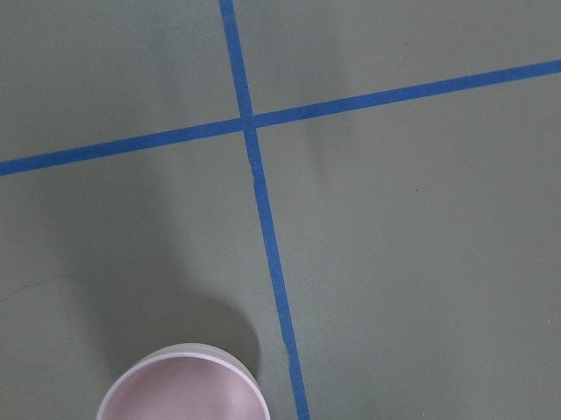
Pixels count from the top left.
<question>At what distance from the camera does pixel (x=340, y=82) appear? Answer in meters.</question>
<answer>0.320 meters</answer>
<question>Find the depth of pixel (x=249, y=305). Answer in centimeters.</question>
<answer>33.6 centimeters</answer>
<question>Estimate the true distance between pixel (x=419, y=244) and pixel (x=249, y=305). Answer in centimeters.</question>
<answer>15.2 centimeters</answer>
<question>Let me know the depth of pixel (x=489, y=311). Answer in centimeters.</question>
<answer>35.2 centimeters</answer>
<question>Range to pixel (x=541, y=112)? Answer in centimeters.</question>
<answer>33.5 centimeters</answer>
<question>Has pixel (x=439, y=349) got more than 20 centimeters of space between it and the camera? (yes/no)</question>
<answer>Yes</answer>
